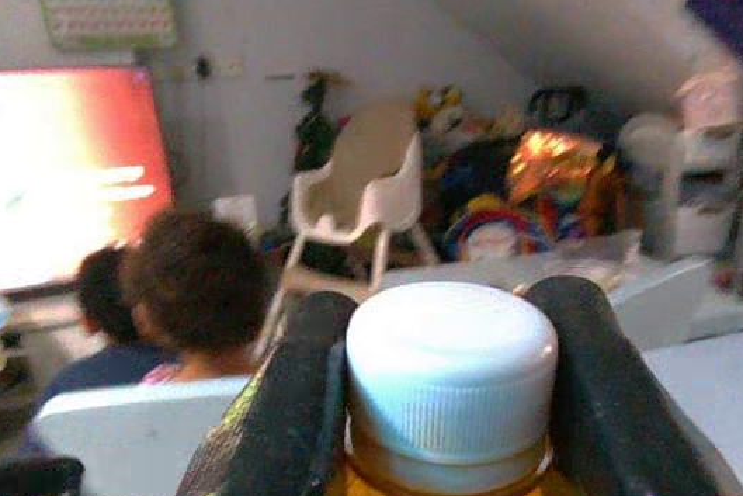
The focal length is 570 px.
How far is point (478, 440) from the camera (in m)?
0.068
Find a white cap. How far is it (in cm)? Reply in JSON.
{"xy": [451, 360], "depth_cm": 6.7}
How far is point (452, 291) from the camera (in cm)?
8.5
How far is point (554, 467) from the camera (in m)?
0.075
